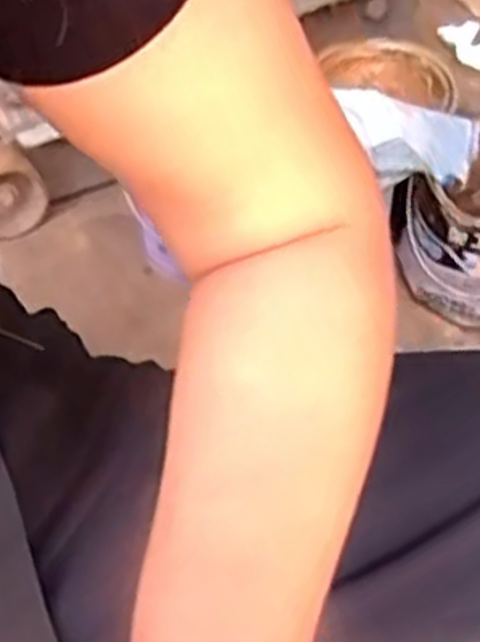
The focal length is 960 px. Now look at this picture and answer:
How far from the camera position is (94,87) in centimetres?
30.7

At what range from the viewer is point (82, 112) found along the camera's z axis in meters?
0.311

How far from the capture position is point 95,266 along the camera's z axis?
1.123 metres

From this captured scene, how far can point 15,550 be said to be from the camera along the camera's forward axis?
0.432m

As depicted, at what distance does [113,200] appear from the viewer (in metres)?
1.119

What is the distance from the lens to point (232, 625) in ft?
0.813

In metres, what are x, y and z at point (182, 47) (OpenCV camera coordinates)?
(-0.016, -0.080, 0.310)

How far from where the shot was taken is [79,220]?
1134 millimetres

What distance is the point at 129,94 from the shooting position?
1.020 ft

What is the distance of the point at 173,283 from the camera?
1080mm

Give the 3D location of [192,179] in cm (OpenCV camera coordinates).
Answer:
(-1.5, -4.4, 32.8)
